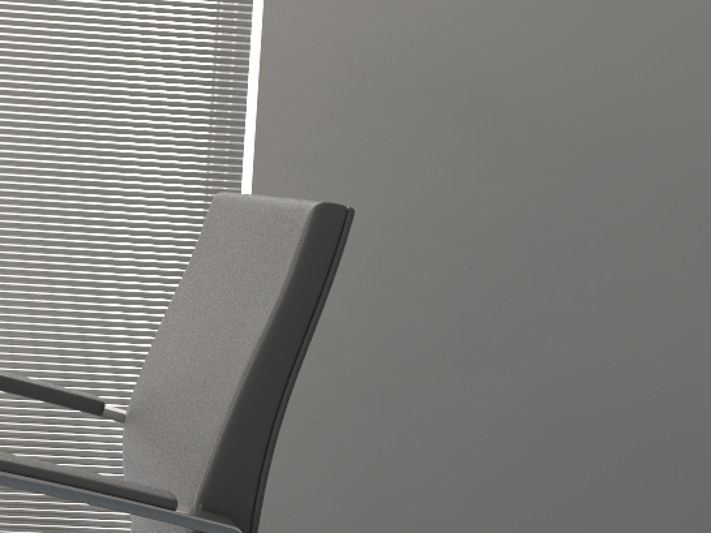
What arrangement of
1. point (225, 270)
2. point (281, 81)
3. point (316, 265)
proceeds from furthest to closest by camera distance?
point (281, 81)
point (225, 270)
point (316, 265)

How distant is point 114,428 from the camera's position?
3.00m

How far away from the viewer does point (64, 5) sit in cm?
290

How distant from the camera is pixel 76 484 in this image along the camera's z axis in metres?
1.17

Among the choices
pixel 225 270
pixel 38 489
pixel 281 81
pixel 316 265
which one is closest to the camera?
pixel 38 489

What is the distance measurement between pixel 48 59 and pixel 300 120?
67 cm

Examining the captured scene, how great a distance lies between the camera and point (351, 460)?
3012mm

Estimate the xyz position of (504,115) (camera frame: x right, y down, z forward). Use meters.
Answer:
(0.38, -0.39, 3.00)

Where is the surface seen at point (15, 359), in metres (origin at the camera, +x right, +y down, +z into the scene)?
(-0.88, 0.24, 2.95)

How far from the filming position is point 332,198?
2955mm

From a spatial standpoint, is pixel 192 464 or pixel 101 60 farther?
pixel 101 60

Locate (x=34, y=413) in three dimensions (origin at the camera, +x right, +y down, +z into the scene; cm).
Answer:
(-83, 38, 297)

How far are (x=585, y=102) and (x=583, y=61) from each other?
105mm

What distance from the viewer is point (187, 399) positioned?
143cm

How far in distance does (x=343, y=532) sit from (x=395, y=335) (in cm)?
52

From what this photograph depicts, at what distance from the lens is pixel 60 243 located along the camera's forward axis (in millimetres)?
2948

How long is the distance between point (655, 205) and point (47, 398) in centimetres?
188

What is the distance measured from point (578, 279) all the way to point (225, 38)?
3.65ft

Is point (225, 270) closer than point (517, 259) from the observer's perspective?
Yes

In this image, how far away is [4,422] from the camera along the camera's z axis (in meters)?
2.97

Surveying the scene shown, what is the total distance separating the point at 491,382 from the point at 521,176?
539 mm

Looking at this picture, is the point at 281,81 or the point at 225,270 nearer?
the point at 225,270

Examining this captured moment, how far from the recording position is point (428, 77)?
117 inches
